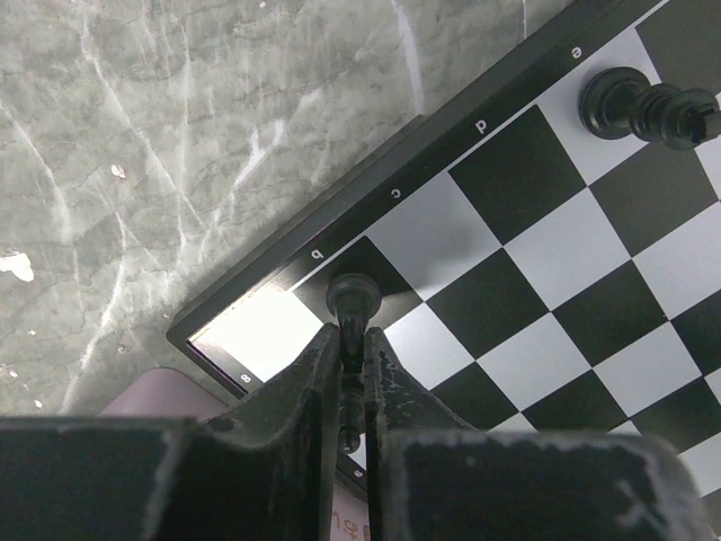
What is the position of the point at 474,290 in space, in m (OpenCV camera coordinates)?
(0.039, 0.007, 0.163)

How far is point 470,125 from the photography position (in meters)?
0.140

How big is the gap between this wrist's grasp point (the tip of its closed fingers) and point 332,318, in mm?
18

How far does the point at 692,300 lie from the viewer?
167mm

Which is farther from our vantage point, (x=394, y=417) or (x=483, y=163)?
(x=483, y=163)

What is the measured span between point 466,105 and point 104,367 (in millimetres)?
166

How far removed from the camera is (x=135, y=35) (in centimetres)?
14.4

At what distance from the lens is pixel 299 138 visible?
0.157 m

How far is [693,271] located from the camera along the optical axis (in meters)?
0.162

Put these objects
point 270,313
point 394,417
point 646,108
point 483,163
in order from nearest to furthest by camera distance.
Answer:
point 394,417 < point 646,108 < point 483,163 < point 270,313

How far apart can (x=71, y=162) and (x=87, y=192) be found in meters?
0.010

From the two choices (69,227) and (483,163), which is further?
(69,227)

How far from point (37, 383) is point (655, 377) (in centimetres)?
24.1

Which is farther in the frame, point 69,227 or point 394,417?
point 69,227

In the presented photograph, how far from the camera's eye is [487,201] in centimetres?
15.0

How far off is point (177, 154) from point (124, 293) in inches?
2.24

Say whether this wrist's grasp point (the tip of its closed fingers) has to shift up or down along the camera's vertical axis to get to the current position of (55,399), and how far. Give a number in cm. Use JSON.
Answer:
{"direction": "down", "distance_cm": 3.4}

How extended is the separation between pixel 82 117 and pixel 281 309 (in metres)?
0.086

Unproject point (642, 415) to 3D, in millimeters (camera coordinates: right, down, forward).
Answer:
(112, 57, 188)

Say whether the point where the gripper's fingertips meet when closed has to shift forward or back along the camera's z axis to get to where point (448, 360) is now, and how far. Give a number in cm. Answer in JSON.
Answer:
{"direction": "forward", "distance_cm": 2.6}

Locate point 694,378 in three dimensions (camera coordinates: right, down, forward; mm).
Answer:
(128, 41, 181)

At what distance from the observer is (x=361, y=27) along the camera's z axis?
0.144 meters

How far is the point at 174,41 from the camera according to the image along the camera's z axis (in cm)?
14.5

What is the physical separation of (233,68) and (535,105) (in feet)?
0.296

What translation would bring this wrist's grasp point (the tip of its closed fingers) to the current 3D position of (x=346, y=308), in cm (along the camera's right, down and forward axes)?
(-0.3, -0.7, 0.1)

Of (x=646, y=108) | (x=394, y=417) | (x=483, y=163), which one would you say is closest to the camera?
(x=394, y=417)

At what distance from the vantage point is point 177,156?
15.9 centimetres
